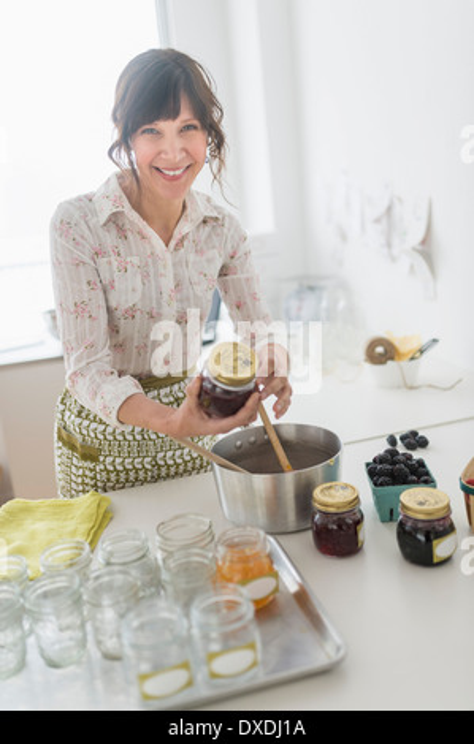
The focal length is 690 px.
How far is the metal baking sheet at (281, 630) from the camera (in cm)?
87.3
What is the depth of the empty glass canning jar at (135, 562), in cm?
97.8
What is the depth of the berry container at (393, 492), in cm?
116.1
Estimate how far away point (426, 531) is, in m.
1.013
